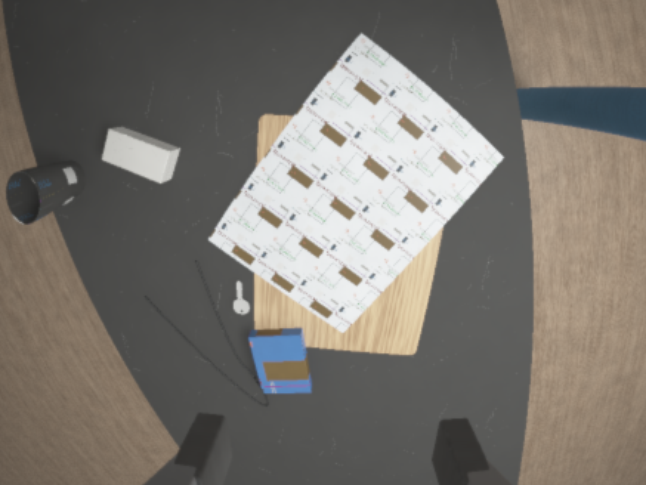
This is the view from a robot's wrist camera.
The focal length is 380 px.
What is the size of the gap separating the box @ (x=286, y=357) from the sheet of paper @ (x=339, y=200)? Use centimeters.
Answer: 2.6
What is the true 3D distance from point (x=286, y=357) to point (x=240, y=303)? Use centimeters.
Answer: 9.2
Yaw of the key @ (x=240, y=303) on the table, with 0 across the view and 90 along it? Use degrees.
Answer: 90
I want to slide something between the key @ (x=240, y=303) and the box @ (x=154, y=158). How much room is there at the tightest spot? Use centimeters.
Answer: 15.2
